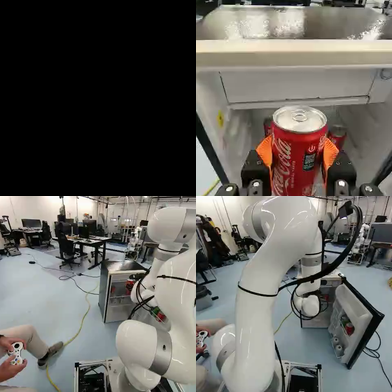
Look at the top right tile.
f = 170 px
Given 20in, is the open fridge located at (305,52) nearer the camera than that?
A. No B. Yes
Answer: B
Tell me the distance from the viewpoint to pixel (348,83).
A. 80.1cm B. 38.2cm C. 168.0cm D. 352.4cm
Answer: B
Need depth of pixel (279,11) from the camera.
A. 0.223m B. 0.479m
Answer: B
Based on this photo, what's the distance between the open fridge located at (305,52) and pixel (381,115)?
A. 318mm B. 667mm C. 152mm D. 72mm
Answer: A
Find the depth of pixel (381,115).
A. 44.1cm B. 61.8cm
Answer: A
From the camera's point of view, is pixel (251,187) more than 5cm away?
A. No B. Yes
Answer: B
